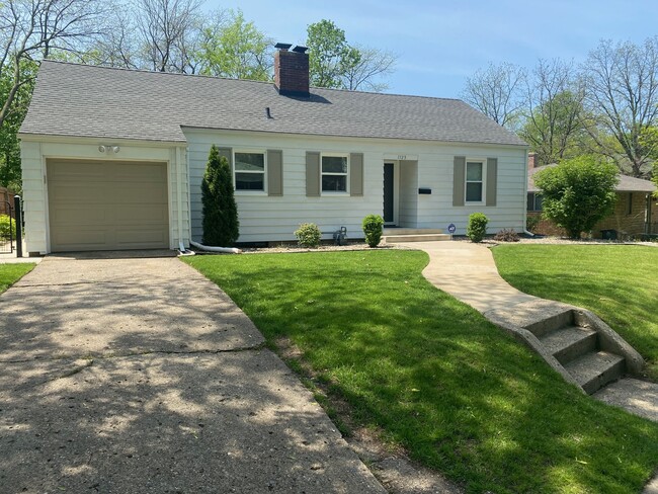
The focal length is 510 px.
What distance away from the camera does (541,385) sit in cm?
417

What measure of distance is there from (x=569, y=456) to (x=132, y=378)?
10.2ft

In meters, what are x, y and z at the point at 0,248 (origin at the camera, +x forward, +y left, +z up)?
(13.35, 8.65, -0.04)

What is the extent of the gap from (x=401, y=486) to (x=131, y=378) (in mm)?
2175

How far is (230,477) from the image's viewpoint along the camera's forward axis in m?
2.69

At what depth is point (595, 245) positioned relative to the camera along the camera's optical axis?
13945 millimetres

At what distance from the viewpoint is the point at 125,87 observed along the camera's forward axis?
46.3 feet

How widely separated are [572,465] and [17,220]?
39.3 feet

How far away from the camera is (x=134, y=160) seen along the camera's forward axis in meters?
11.5

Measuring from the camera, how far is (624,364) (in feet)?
18.0

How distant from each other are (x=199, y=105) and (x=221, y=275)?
8031mm

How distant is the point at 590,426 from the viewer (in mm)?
3664

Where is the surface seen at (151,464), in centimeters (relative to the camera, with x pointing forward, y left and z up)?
(273, 96, -117)

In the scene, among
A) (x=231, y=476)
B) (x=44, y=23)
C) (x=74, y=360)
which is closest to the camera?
(x=231, y=476)

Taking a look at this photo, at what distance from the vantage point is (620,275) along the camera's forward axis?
27.6 ft

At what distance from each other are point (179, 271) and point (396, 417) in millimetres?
5736

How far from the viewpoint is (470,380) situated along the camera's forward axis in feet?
13.3

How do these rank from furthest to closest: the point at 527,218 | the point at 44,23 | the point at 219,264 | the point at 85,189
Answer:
the point at 44,23
the point at 527,218
the point at 85,189
the point at 219,264

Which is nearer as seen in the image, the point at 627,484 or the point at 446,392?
the point at 627,484

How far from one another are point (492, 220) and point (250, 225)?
8232mm

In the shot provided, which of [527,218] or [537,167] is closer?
[527,218]

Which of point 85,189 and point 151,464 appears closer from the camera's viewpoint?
point 151,464

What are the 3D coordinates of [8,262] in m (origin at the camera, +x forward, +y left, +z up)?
(9.75, 6.16, -0.30)
